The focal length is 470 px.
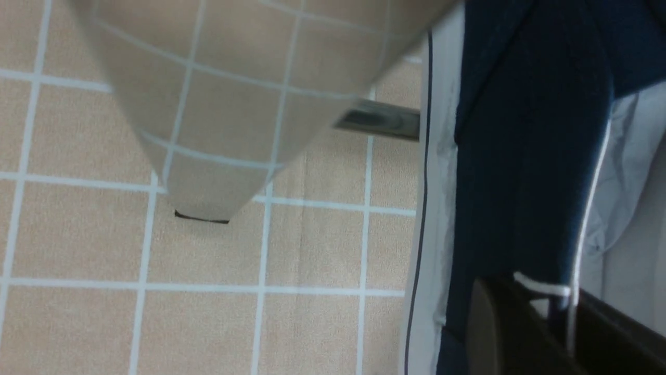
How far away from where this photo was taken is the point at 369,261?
22.1 cm

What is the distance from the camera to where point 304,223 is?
213mm

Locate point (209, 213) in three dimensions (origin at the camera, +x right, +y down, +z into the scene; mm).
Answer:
(-53, 8, 199)

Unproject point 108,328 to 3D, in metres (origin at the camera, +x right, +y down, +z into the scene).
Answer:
(-0.088, 0.053, 0.184)

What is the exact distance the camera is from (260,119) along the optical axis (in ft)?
0.696

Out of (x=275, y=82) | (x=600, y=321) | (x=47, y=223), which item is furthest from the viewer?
(x=275, y=82)

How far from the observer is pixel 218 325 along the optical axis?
19.7 cm

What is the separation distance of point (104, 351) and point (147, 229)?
1.93 inches

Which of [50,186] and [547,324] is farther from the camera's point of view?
[50,186]

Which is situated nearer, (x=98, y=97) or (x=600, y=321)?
(x=600, y=321)

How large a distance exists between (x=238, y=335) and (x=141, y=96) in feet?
0.354

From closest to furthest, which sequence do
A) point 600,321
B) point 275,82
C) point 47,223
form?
point 600,321, point 47,223, point 275,82

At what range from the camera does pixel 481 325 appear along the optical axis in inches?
4.13

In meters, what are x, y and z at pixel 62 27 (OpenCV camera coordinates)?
(-0.110, -0.067, 0.190)

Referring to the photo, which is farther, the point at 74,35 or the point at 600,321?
the point at 74,35

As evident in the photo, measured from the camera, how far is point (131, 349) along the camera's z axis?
18.6 cm

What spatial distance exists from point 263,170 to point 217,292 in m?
0.056

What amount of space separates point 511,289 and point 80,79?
0.179 meters

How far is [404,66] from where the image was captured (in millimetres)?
237

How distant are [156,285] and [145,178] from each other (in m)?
0.044

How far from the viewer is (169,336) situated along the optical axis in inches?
7.49

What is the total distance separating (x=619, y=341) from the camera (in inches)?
3.47
